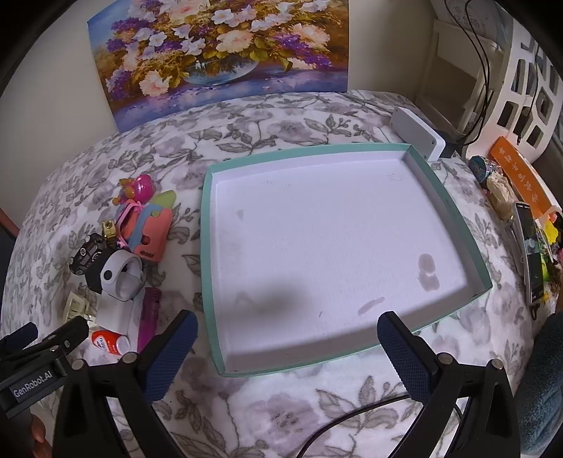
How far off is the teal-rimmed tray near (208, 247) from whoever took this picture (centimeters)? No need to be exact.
20 cm
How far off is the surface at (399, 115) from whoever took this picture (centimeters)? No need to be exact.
29 cm
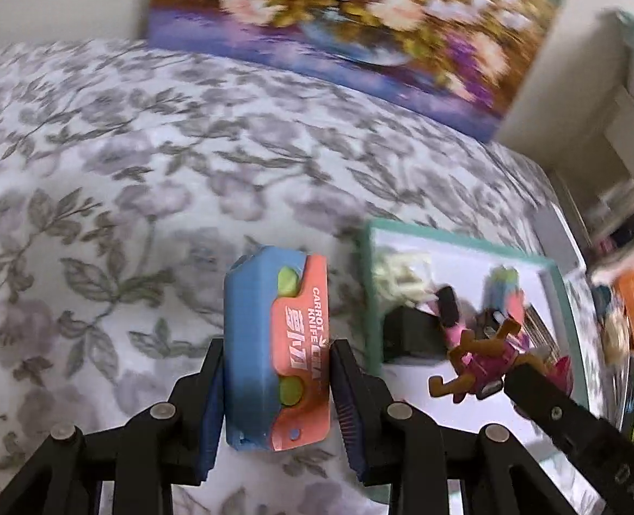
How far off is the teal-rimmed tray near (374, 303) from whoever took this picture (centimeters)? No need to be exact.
25 cm
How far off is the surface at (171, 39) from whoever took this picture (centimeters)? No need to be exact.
39 cm
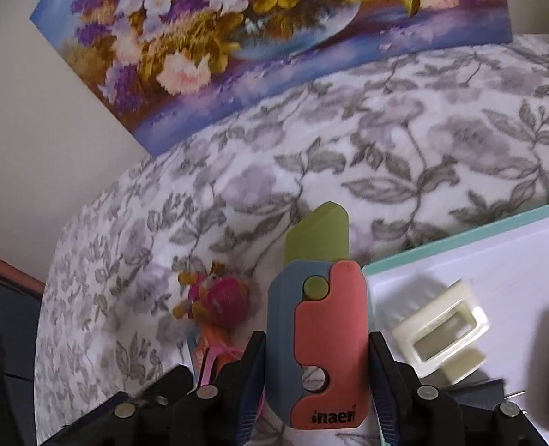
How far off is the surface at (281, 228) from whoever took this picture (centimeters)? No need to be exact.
24 cm
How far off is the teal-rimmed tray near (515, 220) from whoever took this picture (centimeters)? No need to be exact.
13 cm
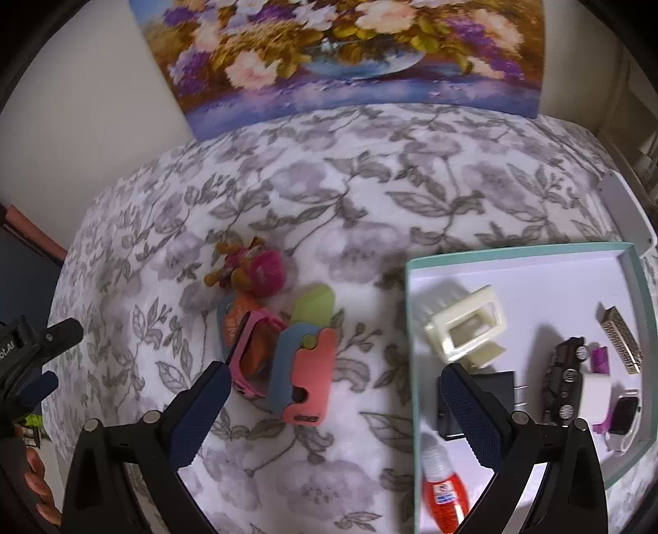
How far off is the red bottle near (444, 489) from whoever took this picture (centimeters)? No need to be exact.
11 cm
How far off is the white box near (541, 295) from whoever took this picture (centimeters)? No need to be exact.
16 cm
